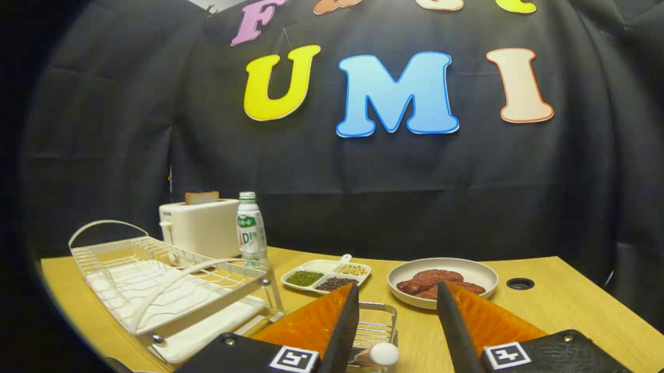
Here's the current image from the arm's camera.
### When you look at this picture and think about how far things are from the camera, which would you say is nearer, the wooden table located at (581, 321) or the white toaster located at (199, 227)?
the wooden table

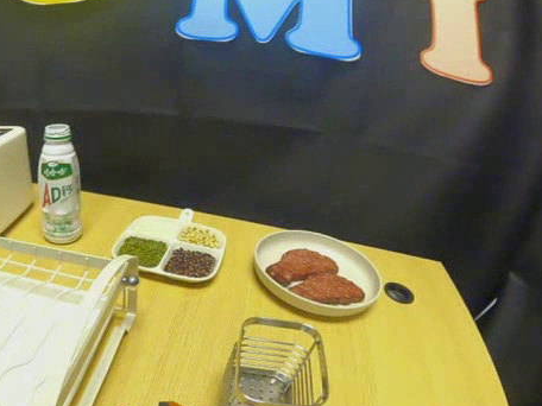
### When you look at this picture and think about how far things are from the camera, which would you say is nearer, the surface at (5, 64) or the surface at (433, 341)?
the surface at (433, 341)

